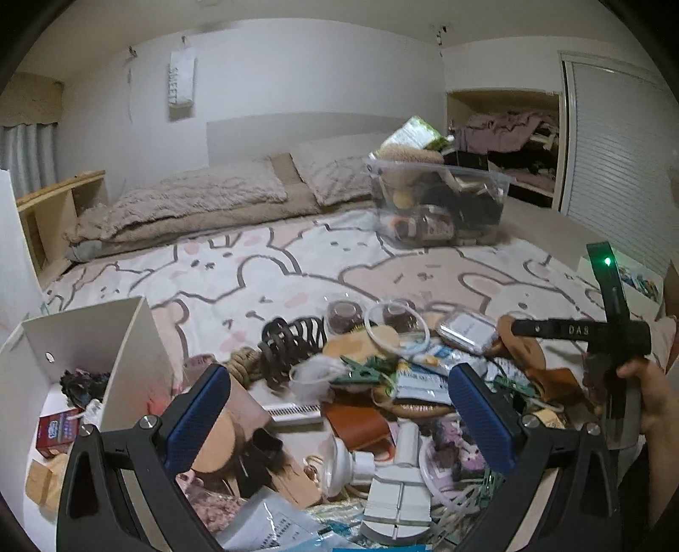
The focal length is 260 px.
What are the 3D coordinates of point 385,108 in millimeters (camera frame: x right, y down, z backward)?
(271, -1004, -1162)

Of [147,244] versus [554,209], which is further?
[554,209]

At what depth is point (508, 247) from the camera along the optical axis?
0.588m

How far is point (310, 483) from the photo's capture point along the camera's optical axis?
0.164 m

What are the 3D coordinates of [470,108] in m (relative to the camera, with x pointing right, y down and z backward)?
(0.904, -1.228, -1.266)

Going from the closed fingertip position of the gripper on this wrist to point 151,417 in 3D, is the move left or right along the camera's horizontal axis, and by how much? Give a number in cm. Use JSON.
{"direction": "left", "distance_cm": 6.1}

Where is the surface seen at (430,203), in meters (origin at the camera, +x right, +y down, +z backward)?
(0.217, -0.203, -0.555)

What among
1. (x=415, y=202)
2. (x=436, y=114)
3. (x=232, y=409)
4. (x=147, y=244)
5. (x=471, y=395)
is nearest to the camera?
(x=471, y=395)

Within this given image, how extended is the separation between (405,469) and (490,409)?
127 mm

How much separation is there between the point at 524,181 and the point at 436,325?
127.3 centimetres

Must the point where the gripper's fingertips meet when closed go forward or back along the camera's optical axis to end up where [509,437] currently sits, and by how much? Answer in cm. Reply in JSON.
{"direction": "back", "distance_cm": 7.3}

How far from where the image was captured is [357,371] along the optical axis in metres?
0.235

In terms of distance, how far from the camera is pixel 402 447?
6.98 inches

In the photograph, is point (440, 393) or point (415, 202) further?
point (415, 202)

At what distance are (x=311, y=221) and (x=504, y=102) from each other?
4.831 feet

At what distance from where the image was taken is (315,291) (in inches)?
17.52

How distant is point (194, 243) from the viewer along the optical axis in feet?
2.087

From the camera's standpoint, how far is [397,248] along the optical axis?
59.9 centimetres

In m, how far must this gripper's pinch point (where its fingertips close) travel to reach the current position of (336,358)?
0.145

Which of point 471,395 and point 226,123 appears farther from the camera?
point 226,123

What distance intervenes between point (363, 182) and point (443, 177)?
415 mm

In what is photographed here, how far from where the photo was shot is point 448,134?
1349 mm

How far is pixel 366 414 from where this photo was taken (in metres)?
0.221

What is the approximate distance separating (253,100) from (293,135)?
26.9 cm

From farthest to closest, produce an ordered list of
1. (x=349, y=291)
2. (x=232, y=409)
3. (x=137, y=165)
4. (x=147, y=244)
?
1. (x=137, y=165)
2. (x=147, y=244)
3. (x=349, y=291)
4. (x=232, y=409)

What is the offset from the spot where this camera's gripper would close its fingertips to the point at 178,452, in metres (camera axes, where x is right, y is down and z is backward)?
(-0.050, 0.016, 0.071)

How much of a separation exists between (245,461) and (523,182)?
1525 mm
